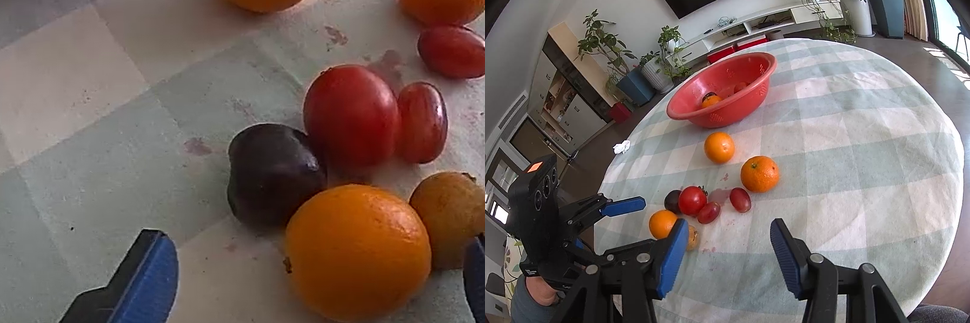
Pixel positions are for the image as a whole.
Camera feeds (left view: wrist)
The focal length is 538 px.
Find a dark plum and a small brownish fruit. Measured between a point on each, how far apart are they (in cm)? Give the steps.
Dark plum: pixel (272, 173), depth ≈ 14.2 cm
Small brownish fruit: pixel (454, 211), depth ≈ 14.2 cm
Difference across the image ≈ 5.1 cm
Depth difference = 14.2 − 14.2 = 0.0 cm
Straight-line distance = √(difference across the image² + depth difference²) = √(5.1² + 0.0²) = 5.1 cm
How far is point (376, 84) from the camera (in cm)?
15.8
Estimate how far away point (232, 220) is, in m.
0.154
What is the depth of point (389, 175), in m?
0.169
